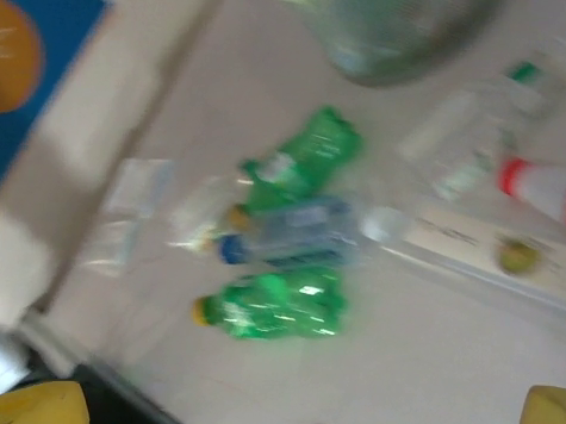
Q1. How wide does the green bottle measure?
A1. 5.9 cm.

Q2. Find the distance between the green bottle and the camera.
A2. 40.6 cm.

